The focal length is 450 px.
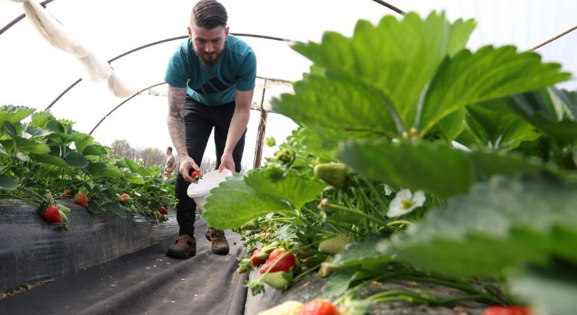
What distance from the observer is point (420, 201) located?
0.44 m

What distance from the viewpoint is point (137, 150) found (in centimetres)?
1277

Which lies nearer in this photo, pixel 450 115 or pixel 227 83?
pixel 450 115

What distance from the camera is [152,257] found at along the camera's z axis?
288 cm

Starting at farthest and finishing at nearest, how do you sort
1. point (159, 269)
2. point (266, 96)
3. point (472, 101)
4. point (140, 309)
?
point (266, 96), point (159, 269), point (140, 309), point (472, 101)

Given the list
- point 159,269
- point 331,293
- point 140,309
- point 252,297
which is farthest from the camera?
point 159,269

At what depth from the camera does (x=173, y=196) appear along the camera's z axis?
4.21m

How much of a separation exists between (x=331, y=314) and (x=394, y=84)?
0.76 ft

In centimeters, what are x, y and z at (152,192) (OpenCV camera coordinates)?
(-108, 28, 362)

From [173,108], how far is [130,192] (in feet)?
2.19

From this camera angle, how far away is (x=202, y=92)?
2816mm

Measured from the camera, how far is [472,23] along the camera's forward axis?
44 centimetres

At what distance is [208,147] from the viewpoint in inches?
503

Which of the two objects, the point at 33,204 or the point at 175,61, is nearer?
the point at 33,204

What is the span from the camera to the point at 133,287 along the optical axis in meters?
1.81

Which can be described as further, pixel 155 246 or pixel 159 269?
pixel 155 246

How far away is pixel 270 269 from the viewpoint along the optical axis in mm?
754

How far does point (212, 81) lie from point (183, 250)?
106 cm

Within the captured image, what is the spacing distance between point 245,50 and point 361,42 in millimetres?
2348

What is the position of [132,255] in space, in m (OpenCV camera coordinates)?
(-0.95, 0.60, 2.76)

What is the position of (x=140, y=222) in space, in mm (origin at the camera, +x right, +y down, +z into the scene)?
(-978, 429, 3010)

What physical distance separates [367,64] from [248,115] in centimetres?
235

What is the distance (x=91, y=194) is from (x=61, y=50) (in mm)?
3709
